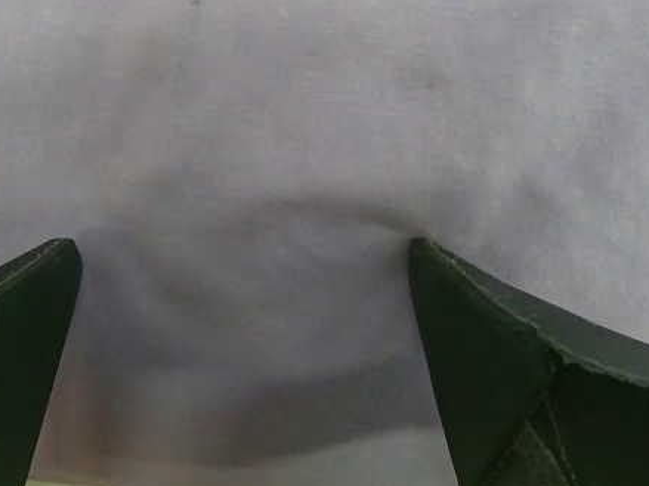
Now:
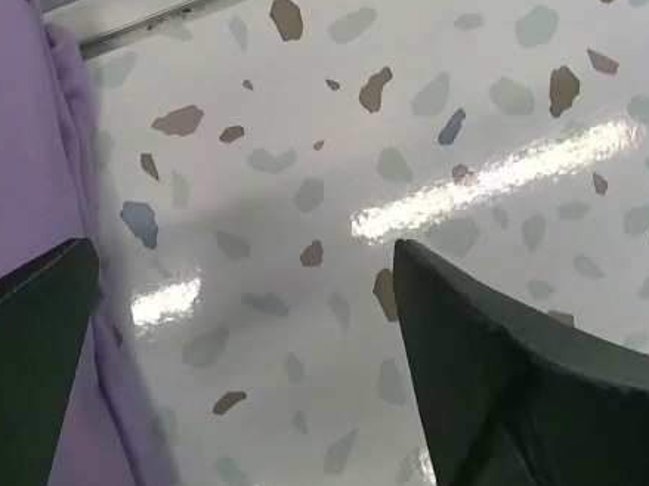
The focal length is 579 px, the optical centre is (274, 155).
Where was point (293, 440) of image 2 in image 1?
hidden
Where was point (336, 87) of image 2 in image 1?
out of view
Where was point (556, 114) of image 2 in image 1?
out of view
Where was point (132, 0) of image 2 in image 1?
out of view
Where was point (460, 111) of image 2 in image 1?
out of view
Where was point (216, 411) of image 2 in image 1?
hidden
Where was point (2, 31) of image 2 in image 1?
out of view
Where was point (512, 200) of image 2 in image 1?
out of view
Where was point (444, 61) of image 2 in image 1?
out of view
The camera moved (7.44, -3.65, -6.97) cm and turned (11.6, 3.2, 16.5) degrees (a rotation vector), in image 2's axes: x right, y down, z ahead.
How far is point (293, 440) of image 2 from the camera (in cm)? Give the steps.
Same point in image 1: hidden, so can't triangulate
Estimated depth ≈ 21.8 cm
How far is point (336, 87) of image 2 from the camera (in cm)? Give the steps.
Same point in image 1: out of view, so can't triangulate
Estimated depth ≈ 23.4 cm
